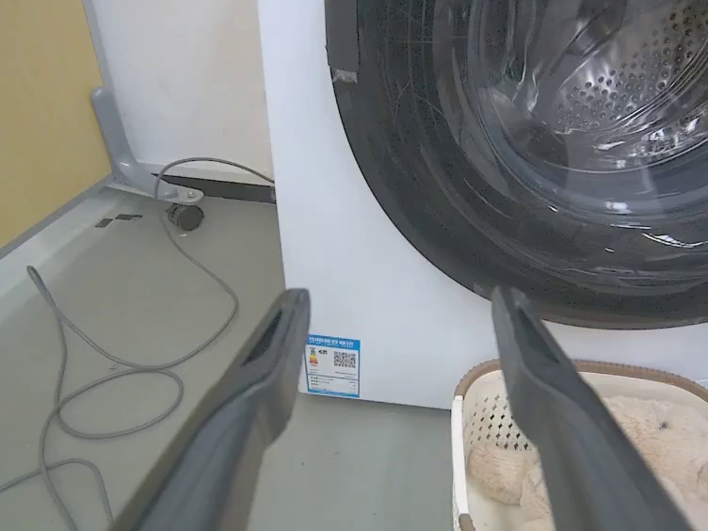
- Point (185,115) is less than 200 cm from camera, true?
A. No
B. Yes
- B
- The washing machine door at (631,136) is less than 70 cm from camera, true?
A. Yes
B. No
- A
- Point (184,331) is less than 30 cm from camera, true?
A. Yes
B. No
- B
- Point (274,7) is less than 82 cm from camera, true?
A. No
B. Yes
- B
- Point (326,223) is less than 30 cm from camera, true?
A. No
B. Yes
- A
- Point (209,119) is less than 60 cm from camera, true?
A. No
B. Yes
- A
